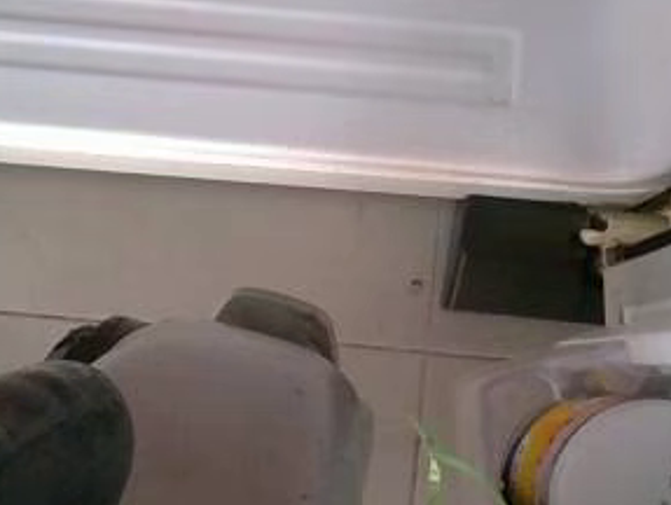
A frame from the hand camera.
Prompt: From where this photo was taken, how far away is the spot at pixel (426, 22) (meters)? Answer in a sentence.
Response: The distance from the camera to the spot at pixel (426, 22) is 0.450 m.

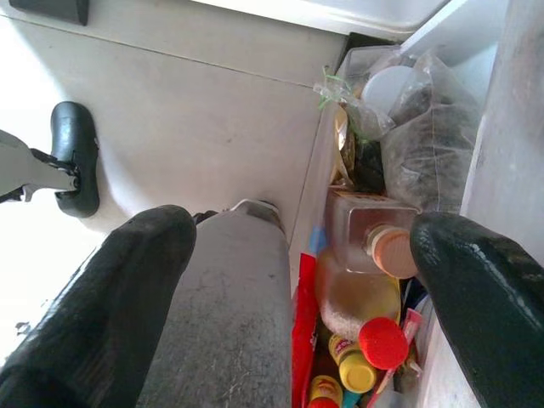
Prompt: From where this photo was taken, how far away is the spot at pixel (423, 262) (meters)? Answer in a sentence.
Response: The distance from the camera to the spot at pixel (423, 262) is 0.094 m.

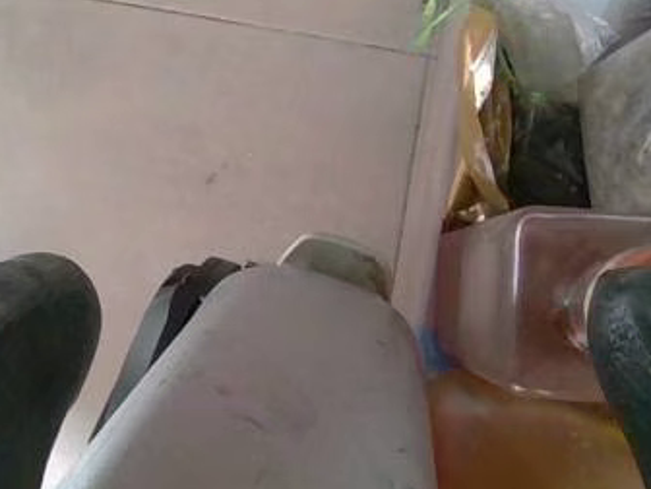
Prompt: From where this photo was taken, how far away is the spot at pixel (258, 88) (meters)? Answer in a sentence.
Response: The distance from the camera to the spot at pixel (258, 88) is 0.580 m.

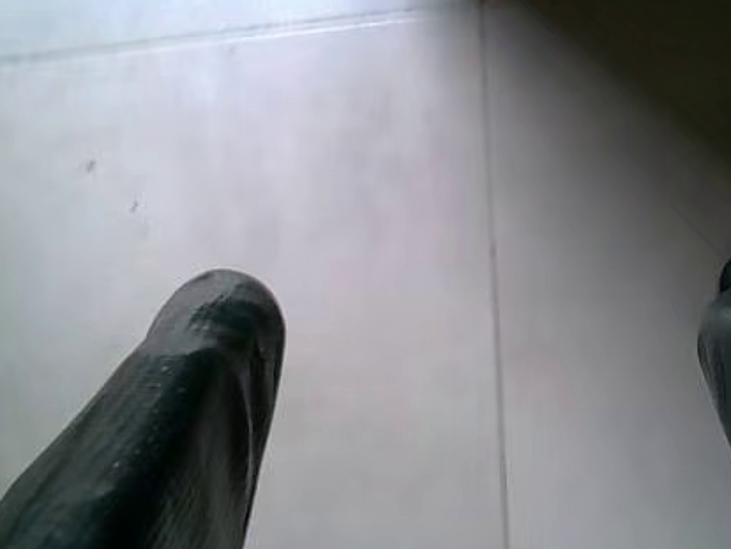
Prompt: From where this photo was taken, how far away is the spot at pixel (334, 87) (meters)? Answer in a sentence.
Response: The distance from the camera to the spot at pixel (334, 87) is 0.607 m.

